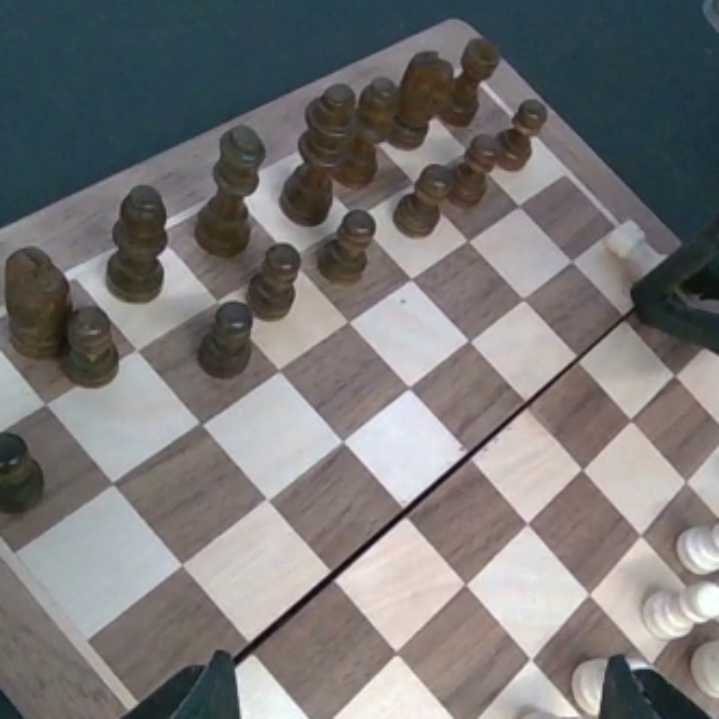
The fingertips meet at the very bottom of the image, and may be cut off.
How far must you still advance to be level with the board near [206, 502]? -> Around 13.4cm to go.
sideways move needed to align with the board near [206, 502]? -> 6.3cm to the left, more or less.
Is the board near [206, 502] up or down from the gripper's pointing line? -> Shift down.
